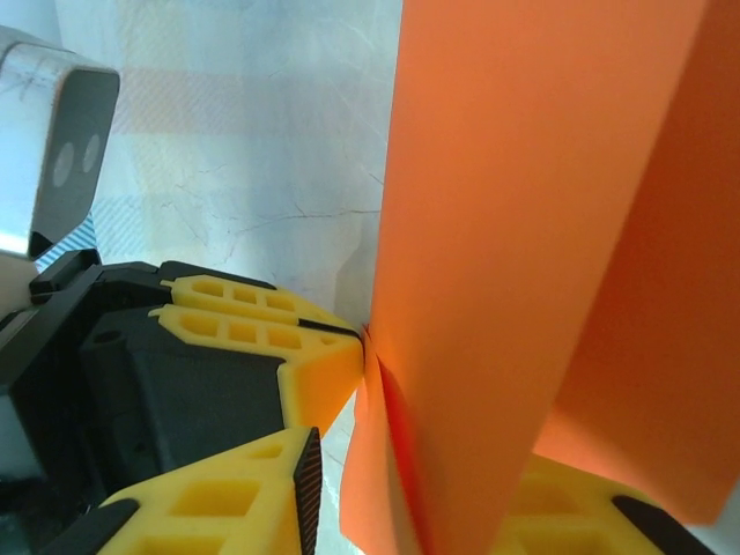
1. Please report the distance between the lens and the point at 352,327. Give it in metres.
roughly 0.151 m
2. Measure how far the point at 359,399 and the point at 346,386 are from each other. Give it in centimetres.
roughly 1.9 cm
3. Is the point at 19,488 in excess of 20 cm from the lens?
no
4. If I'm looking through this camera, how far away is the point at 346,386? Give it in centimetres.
roughly 14.0 cm
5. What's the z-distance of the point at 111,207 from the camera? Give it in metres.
roughly 0.472 m
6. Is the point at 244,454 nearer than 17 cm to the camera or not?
yes
